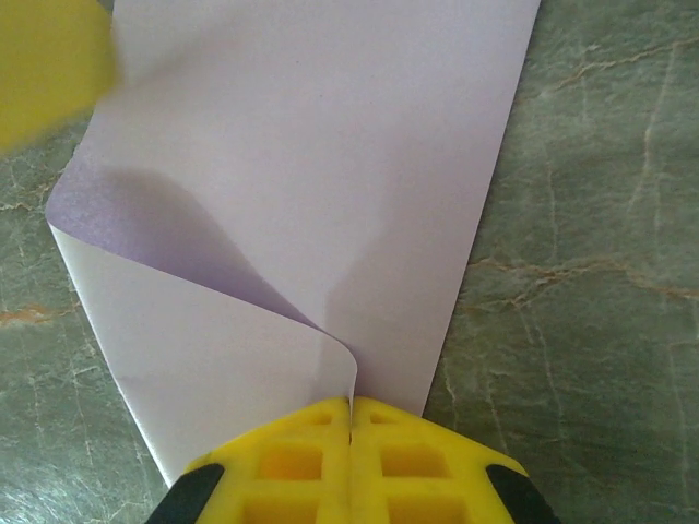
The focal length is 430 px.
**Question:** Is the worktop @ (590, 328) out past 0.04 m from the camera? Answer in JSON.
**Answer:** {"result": true}

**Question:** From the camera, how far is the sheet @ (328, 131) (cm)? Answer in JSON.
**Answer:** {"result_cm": 8.7}

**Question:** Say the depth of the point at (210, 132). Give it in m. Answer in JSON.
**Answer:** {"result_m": 0.097}

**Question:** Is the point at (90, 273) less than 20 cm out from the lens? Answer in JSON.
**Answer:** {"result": true}

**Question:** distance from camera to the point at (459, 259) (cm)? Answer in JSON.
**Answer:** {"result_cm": 8.1}

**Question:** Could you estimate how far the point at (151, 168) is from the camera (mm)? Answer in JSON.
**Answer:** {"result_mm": 104}

